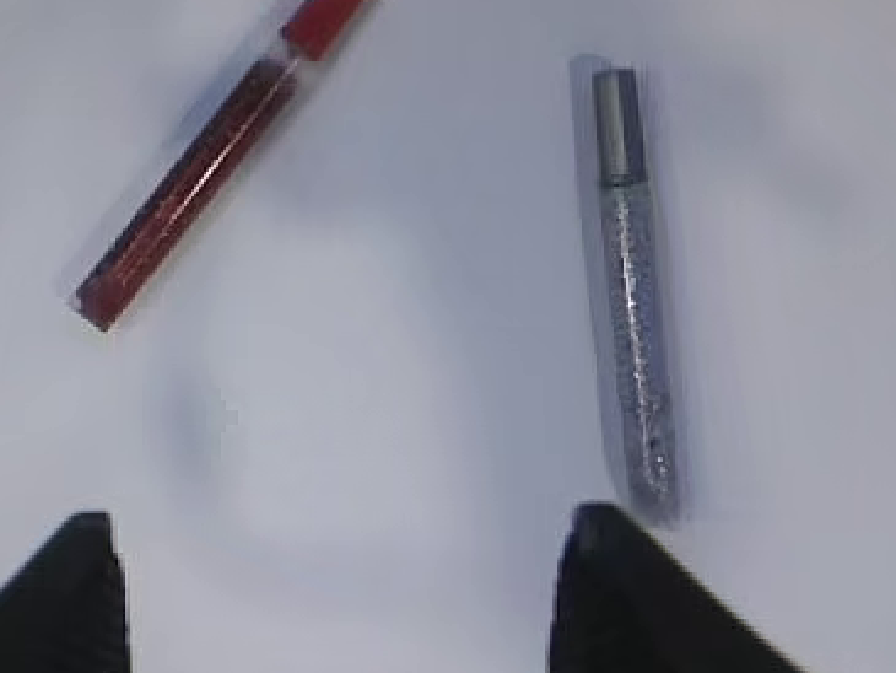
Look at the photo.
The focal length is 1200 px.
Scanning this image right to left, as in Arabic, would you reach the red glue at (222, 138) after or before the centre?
After.

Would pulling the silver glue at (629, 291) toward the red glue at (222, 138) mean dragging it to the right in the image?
No.

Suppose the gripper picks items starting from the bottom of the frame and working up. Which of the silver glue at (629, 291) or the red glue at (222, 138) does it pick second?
The red glue.

